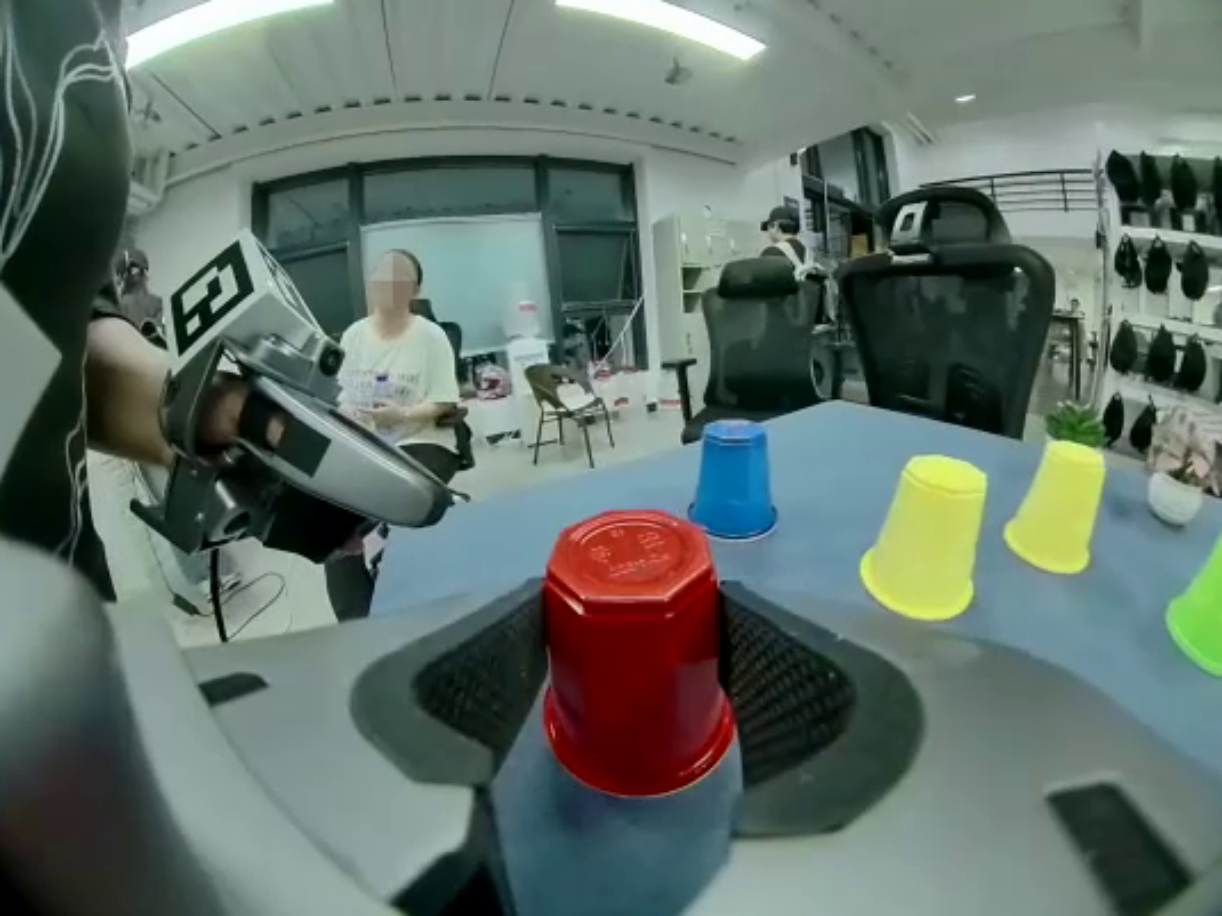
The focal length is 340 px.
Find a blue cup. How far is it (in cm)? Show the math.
Position in the image: (732, 503)
Edge pixels: (700, 479), (768, 479)
Apparent span = 768 - 700 = 68 px
Actual span ≈ 5.2 cm
Distance = focal length × actual span / apparent span = 340 × 5.2 / 68 = 26.0 cm
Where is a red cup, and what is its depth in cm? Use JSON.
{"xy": [636, 713], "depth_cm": 7.5}
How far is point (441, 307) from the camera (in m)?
2.75
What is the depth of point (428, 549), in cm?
25.3
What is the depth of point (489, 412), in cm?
272.3
